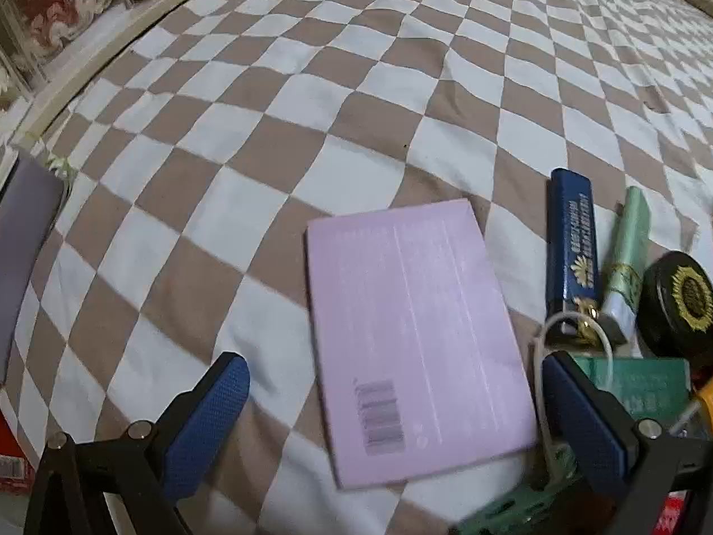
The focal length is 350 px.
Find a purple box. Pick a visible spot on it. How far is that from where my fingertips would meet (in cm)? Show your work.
Where the fingertips would meet: at (390, 347), depth ≈ 13.1 cm
Purple box: at (424, 387), depth ≈ 10.3 cm
Ahead = object depth − fingertip depth = 10.3 − 13.1 = -2.8 cm
Right of the fingertips ≈ 1.1 cm
Down from the fingertips ≈ 0.6 cm
Total distance = √(ahead² + right² + down²) = √((-2.8)² + 1.1² + 0.6²) = 3.1 cm
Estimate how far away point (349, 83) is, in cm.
17.4
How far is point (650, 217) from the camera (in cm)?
13.8
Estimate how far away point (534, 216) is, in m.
0.139
